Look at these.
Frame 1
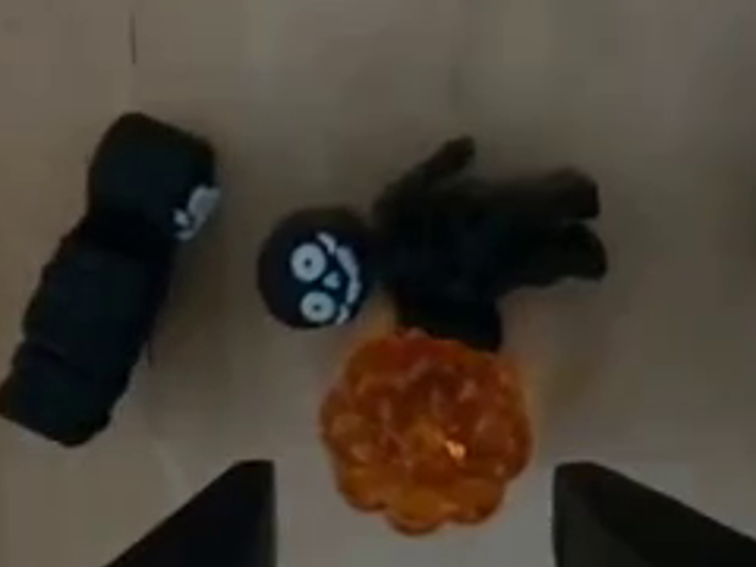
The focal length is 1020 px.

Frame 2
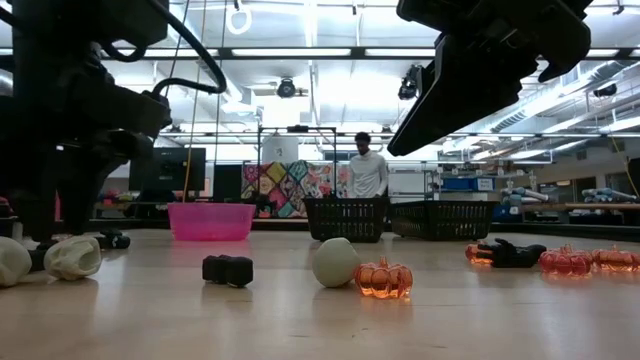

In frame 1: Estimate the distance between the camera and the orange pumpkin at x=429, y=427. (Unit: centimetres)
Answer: ~10.3cm
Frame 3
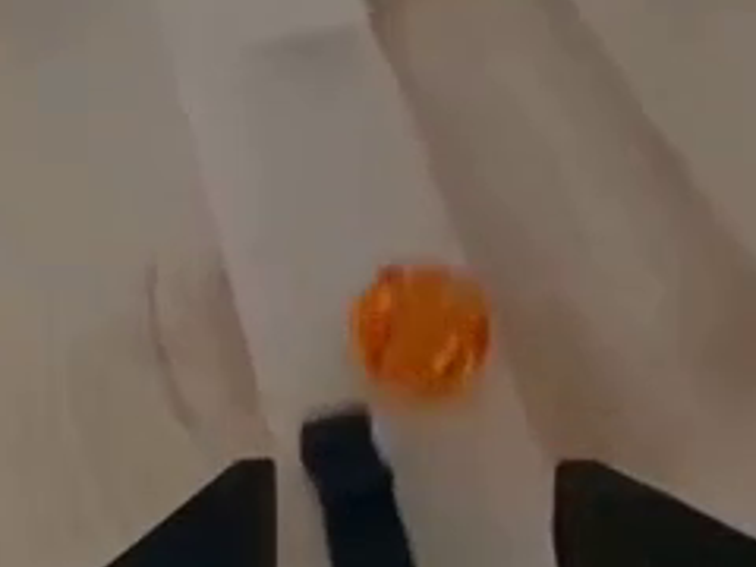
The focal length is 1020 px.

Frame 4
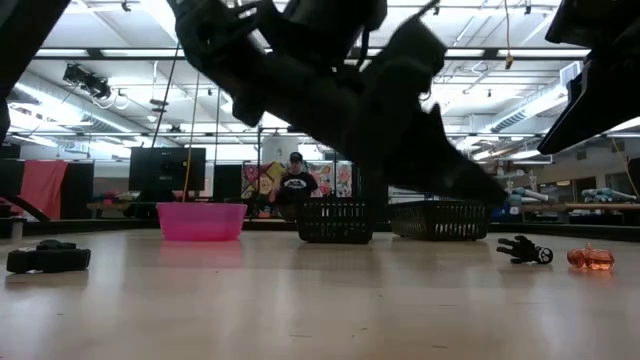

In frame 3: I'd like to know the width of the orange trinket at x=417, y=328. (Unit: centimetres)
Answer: ~2.4cm
